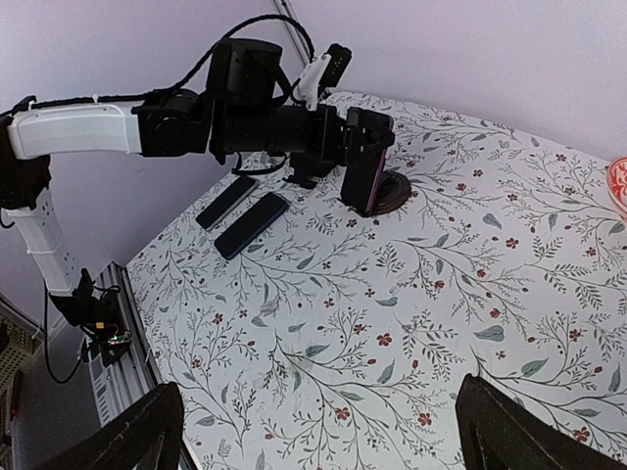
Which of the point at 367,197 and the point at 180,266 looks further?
the point at 180,266

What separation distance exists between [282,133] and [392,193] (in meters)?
0.214

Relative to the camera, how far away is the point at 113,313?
559mm

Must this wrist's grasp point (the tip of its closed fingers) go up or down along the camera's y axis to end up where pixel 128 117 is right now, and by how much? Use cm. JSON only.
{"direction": "up", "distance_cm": 16.9}

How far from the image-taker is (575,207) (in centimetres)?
35.5

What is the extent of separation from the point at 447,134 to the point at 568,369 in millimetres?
438

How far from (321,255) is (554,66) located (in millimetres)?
462

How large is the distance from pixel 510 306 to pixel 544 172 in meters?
0.231

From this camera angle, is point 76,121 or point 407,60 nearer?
point 76,121

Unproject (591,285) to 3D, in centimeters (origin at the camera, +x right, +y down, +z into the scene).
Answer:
(31.5, 6.0, 28.7)

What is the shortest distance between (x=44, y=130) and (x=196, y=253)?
1.240 ft

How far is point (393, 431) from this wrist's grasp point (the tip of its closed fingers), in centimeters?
25.7

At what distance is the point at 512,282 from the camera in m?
0.338

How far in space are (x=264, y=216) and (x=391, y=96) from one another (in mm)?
414

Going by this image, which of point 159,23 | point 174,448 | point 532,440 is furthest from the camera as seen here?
point 159,23

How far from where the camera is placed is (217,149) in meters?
0.347

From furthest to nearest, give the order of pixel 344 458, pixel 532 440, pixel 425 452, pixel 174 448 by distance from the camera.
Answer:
pixel 344 458 → pixel 425 452 → pixel 174 448 → pixel 532 440

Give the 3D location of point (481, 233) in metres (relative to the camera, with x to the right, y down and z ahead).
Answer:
(0.217, 0.001, 0.398)

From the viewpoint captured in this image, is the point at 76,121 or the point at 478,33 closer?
the point at 76,121

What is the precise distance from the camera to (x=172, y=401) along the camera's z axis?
0.289 ft

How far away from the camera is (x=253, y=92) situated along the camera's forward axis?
307 millimetres

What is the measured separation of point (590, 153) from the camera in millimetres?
405

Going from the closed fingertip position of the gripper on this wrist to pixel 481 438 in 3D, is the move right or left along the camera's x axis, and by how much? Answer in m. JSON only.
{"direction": "right", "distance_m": 0.048}

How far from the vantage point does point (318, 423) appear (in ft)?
1.061

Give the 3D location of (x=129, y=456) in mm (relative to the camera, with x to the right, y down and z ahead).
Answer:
(-45, 55, 61)

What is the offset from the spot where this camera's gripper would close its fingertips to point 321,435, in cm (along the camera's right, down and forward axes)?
(0.6, 16.4, 22.0)

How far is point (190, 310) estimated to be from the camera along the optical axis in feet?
1.693
